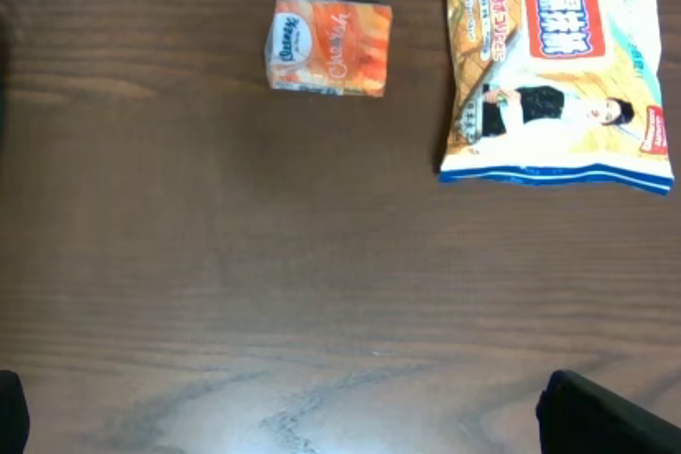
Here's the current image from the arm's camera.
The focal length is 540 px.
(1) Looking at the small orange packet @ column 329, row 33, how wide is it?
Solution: 7.3 centimetres
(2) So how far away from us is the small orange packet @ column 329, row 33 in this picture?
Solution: 32.8 centimetres
